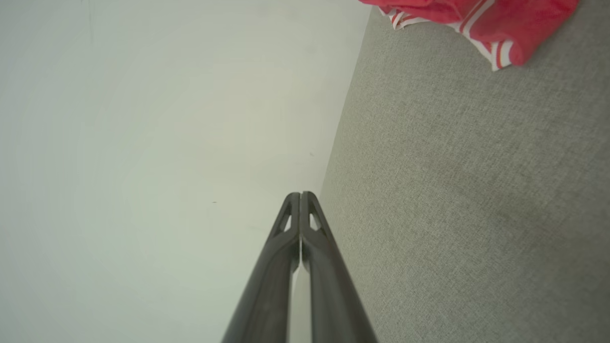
The spot at pixel (488, 273) lies at roughly 139 mm from the camera.
Of the spot at pixel (123, 284) and the spot at pixel (223, 79), the one in front from the camera's view is the spot at pixel (223, 79).
Between the spot at pixel (123, 284) and the spot at pixel (488, 273), the distance is 799 mm.
The spot at pixel (233, 88) and the spot at pixel (546, 307) are 552 mm apart.
Compared with the spot at pixel (546, 307), the spot at pixel (255, 109) is farther from the lens by 438 mm.
As far as I can tell, the spot at pixel (233, 88) is 528 mm from the camera.
A straight line from the spot at pixel (255, 109) to the spot at pixel (62, 204) would be 496 mm long.
